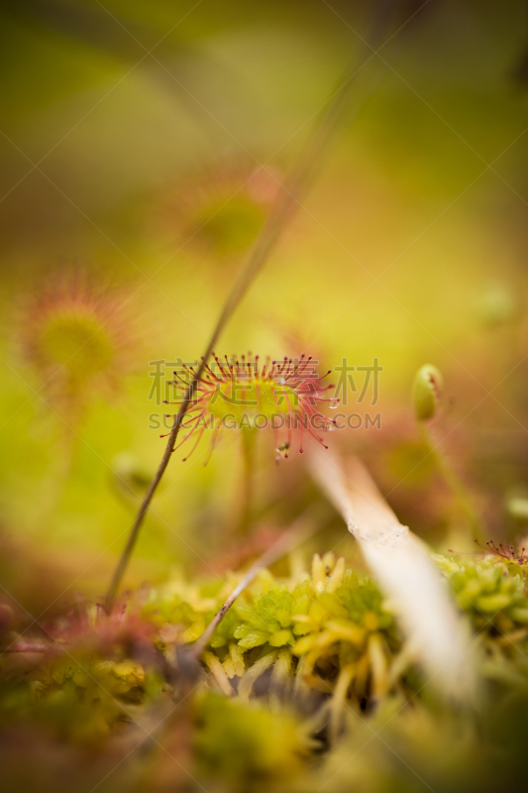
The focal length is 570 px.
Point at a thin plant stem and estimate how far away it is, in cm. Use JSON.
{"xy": [453, 482], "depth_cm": 5.7}
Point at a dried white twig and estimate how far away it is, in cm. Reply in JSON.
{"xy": [401, 573], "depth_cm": 4.2}
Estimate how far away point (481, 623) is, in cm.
4.0
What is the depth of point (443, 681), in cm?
3.7
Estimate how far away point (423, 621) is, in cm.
4.0
